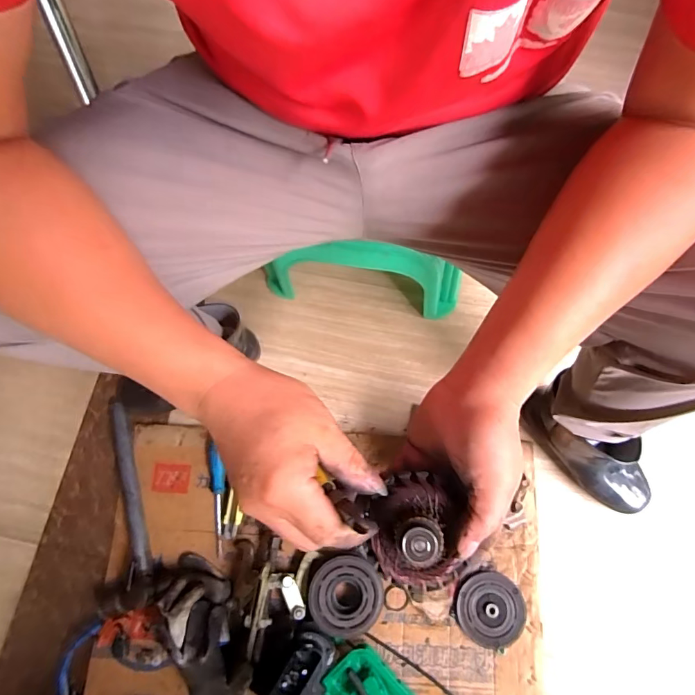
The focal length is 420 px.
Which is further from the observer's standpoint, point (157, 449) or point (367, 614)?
point (157, 449)

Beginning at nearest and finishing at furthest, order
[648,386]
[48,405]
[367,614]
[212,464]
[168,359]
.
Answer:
[168,359] < [648,386] < [367,614] < [212,464] < [48,405]

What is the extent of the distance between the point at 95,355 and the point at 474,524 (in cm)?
25.7

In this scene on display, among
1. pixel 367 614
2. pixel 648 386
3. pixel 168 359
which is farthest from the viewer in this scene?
pixel 367 614

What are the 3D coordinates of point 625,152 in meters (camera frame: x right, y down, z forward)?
(0.172, -0.120, 0.251)

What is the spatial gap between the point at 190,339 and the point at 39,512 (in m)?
0.704

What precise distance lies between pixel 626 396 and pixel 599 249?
213 mm

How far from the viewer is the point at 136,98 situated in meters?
0.403

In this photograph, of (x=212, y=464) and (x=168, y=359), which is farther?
(x=212, y=464)

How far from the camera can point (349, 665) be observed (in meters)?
0.604

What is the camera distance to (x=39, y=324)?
26.0 cm

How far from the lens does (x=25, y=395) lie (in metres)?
0.799

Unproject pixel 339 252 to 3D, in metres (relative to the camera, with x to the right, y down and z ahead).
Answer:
(-0.009, -0.139, 0.624)

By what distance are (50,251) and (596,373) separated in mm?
465

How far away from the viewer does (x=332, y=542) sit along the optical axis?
0.800ft

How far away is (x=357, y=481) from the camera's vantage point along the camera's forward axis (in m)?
0.266

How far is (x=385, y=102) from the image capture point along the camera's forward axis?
0.883 feet

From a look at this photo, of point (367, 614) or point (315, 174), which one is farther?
point (367, 614)

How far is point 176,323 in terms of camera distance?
26.6cm

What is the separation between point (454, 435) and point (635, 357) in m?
0.208

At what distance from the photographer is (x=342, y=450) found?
26.7cm

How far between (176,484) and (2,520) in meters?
0.302

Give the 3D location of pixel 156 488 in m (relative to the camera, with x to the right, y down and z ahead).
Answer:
(-0.322, 0.241, 0.733)
